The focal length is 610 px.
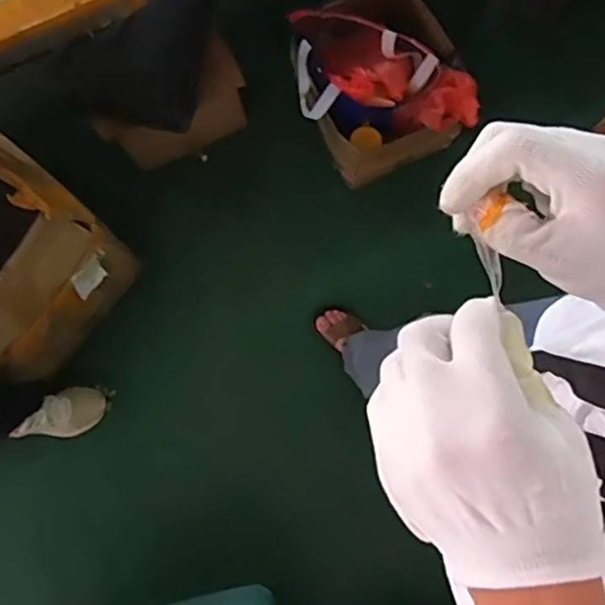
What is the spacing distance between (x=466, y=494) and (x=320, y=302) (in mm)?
1083

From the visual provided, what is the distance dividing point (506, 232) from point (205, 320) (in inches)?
42.58

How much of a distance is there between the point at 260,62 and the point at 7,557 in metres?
1.203

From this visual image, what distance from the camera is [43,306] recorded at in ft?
3.466

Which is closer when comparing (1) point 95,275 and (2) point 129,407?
(1) point 95,275

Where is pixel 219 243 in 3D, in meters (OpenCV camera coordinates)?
(-0.183, -0.134, 1.340)

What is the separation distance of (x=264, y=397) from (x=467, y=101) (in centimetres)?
73.1

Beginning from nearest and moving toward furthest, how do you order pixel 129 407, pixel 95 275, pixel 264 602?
pixel 95 275
pixel 264 602
pixel 129 407

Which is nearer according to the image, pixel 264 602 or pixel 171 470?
pixel 264 602

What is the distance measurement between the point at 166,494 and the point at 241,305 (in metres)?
0.448

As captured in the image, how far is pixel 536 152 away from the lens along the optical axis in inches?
11.05

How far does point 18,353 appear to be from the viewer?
1.083 m

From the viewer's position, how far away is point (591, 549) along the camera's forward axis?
10.24 inches

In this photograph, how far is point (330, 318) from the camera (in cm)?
133.4

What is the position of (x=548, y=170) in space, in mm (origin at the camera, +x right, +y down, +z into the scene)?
(116, -63, 283)

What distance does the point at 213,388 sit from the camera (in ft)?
4.430

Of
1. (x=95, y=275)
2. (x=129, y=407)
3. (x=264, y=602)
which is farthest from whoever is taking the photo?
(x=129, y=407)

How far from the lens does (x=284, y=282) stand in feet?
4.385

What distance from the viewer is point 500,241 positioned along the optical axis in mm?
303

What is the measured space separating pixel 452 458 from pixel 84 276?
0.949 metres

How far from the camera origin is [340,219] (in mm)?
1344

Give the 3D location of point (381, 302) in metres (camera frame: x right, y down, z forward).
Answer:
(0.170, -0.004, 1.335)

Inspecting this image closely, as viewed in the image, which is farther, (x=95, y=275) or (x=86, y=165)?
(x=86, y=165)
